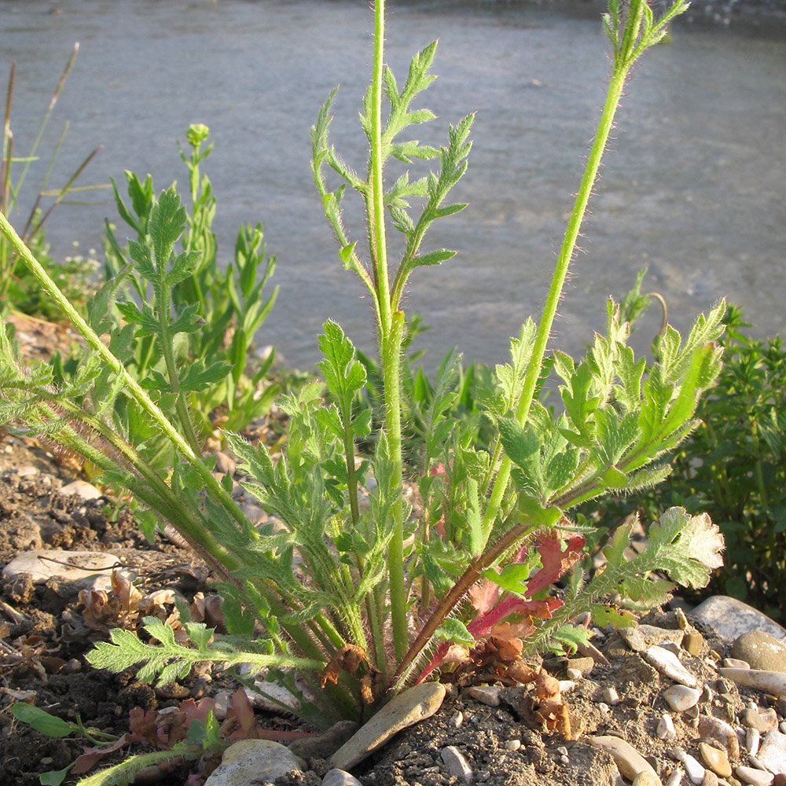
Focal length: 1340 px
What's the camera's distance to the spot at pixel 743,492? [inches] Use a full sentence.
The spot at pixel 743,492 sits 34.6 in from the camera.
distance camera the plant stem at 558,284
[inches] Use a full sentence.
The plant stem at 558,284 lies at roughly 24.0 in from the camera.
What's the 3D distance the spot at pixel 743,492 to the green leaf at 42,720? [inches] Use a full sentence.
A straight line from the spot at pixel 743,492 to the green leaf at 42,720 would be 18.5 in long.
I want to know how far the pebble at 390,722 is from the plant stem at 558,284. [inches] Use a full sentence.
As the crow flies, the pebble at 390,722 to the plant stem at 558,284 is 8.8 in.
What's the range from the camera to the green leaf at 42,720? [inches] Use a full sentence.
The camera sees the green leaf at 42,720 at a depth of 26.2 in.
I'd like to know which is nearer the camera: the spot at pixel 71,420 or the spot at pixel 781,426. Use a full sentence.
Out of the spot at pixel 71,420 and the spot at pixel 781,426, closest to the camera is the spot at pixel 71,420.
